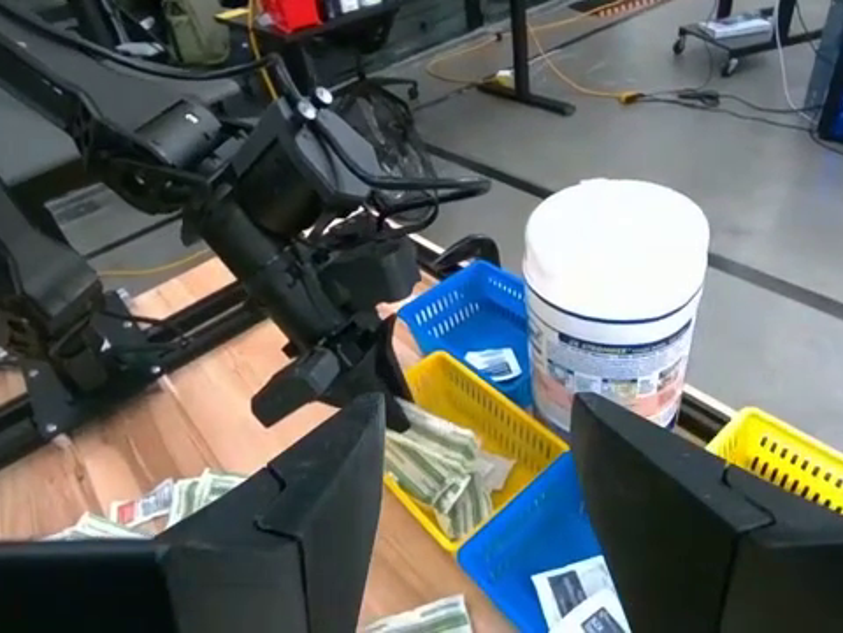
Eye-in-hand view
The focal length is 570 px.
Looking down the gripper's axis, the fingertips are behind the yellow bin at pixel (450, 392) by 0.353 metres.
